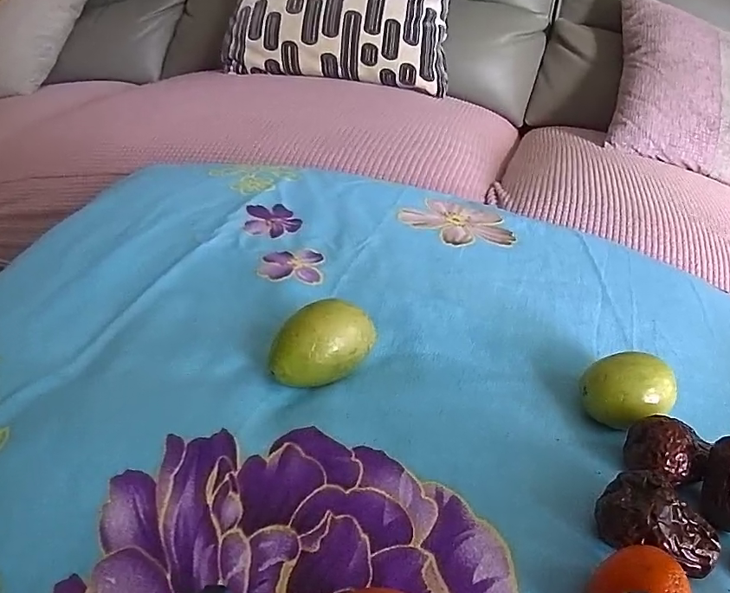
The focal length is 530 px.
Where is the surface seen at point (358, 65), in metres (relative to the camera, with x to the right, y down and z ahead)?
(-0.019, -0.384, 0.816)

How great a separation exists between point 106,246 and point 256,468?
0.217 m

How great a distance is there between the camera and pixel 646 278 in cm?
36.6

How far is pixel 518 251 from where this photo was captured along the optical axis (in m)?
0.372

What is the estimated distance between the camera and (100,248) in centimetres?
32.7

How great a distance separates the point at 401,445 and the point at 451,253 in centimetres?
17.7

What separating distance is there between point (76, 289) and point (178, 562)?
19.6 centimetres

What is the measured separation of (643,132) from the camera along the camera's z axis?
27.70 inches

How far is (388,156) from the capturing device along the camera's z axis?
551mm

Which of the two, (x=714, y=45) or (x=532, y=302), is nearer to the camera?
(x=532, y=302)

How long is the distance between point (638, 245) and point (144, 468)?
1.513 ft

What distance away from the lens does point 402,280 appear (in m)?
0.320

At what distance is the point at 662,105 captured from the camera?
696 millimetres

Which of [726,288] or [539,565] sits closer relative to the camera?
[539,565]

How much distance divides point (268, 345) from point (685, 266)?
40.5 centimetres

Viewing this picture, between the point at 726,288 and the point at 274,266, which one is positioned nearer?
the point at 274,266

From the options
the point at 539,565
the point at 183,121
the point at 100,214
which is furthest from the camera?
the point at 183,121

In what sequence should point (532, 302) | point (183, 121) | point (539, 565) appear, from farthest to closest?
point (183, 121)
point (532, 302)
point (539, 565)

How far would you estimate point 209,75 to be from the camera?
2.853ft

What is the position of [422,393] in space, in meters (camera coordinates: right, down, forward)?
(0.026, 0.045, 0.241)

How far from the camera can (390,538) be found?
0.171 m

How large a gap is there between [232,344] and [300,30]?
729 mm

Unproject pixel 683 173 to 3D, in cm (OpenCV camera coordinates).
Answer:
(44.8, -21.0, 66.8)
